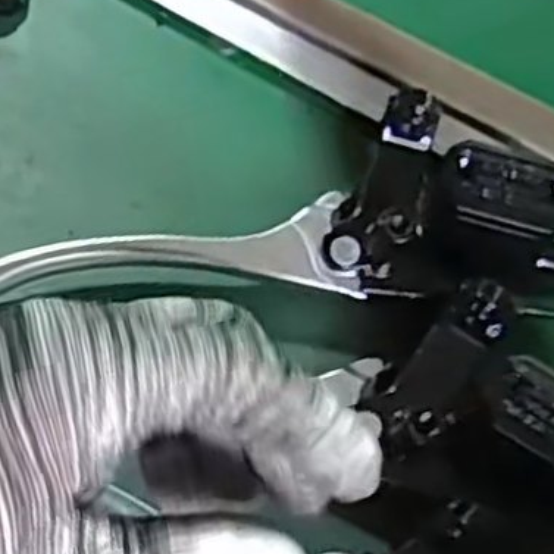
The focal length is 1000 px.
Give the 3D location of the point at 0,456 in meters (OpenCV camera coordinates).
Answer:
(-0.057, 0.037, 0.200)

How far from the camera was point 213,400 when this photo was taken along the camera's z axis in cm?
21.5

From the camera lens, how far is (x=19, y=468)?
0.659 feet

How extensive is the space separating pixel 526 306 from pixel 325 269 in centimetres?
6.9

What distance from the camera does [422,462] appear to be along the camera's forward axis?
1.008 feet

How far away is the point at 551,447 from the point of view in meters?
0.30

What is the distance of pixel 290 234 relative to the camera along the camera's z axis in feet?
1.12

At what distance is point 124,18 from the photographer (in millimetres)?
399

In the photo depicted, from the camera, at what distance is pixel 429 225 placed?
0.35 m

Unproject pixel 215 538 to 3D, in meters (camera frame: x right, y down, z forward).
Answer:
(-0.014, 0.059, 0.222)

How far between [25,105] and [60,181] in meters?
0.04

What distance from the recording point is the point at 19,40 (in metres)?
0.39

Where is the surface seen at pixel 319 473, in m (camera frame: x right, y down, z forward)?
(0.009, 0.045, 0.230)

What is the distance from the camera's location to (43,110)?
379mm
